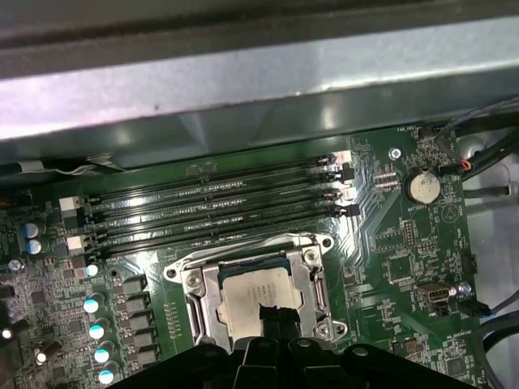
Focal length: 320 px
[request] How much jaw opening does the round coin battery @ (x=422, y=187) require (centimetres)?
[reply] About 2.3cm
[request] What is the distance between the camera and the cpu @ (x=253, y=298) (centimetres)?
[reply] About 18.8cm
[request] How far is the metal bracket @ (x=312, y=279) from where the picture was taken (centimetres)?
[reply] About 19.5cm
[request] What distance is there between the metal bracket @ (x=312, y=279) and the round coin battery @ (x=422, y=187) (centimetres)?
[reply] About 9.0cm
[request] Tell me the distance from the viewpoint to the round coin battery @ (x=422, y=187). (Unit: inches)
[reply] About 7.9in
